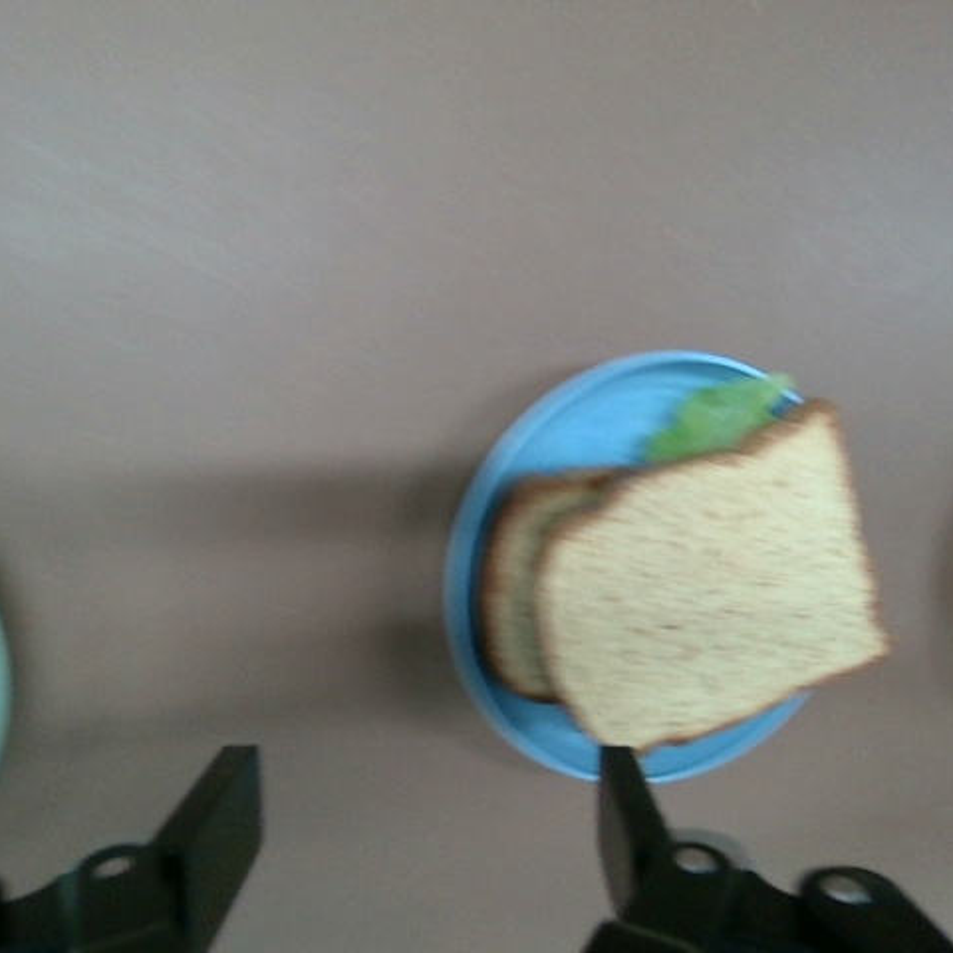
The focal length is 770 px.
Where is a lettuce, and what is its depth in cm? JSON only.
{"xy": [721, 413], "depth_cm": 32.6}
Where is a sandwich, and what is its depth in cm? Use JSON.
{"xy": [709, 576], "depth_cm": 28.0}
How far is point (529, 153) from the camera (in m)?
0.315
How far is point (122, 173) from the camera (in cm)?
27.7
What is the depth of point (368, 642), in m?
0.336
